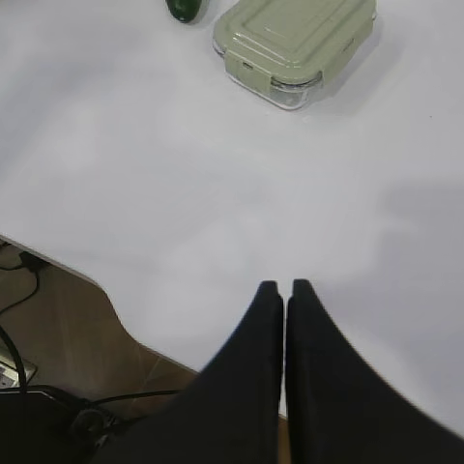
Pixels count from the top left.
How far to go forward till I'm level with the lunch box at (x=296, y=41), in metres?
~0.305 m

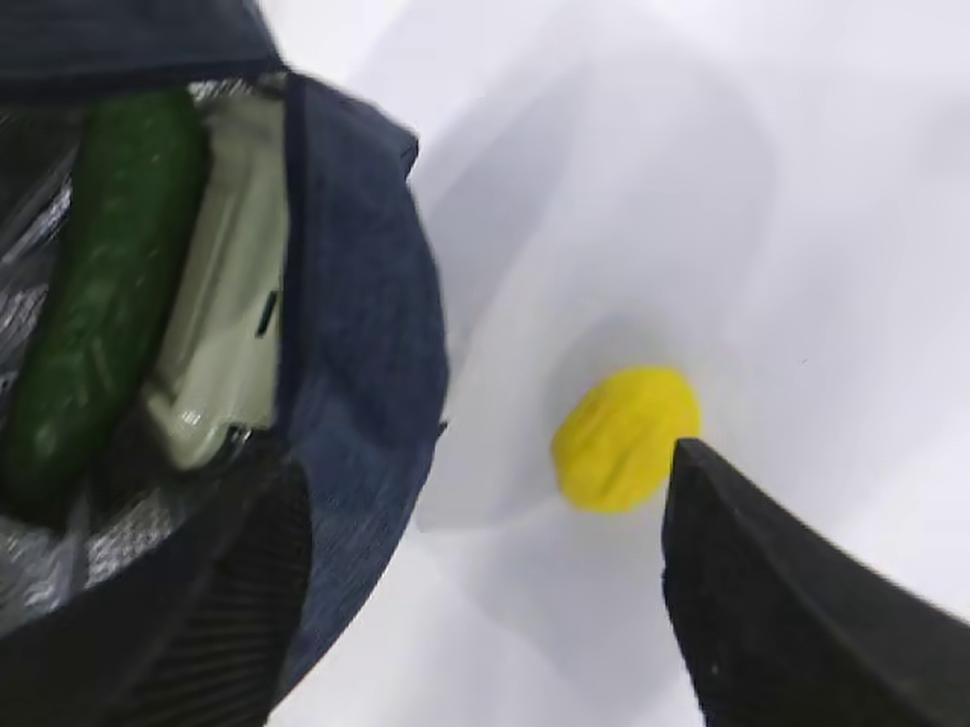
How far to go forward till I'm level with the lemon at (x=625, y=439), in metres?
~0.183 m

